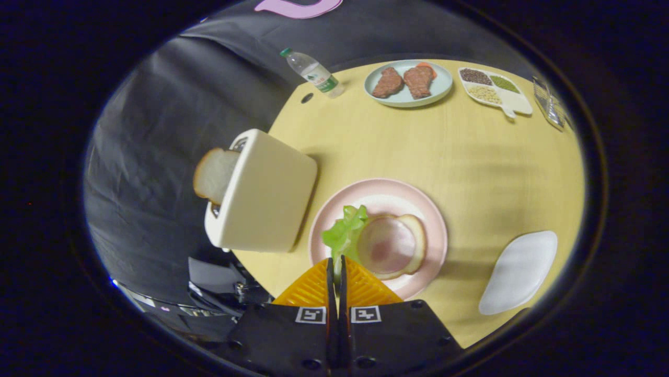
Prompt: When you look at this photo, can you tell me which of the two, the plate at 434,230 or the toaster at 266,193, is positioned farther away from the camera that took it?
Response: That would be the toaster.

Prompt: Compute the norm of the vector from the plate at 434,230 to the bench at 470,157. [meters]
Response: Around 0.144 m, point to point.

Prompt: Tell me the distance between the toaster at 266,193 and the spot at 236,280. [meters]
Response: Roughly 0.825 m in a straight line.

Prompt: If I'm looking through this camera, how far away is the bench at 470,157? [meters]
Response: It's roughly 0.201 m from the lens.

Prompt: Quick one: depth of the spot at 437,126? [meters]
Response: 0.244 m or so.

Prompt: Now determine: the spot at 479,190 or the spot at 382,146, which is farther from the camera?
Response: I think the spot at 382,146.

Prompt: Does the camera see the spot at 321,70 from a shorter distance than the spot at 304,279?
Response: No.

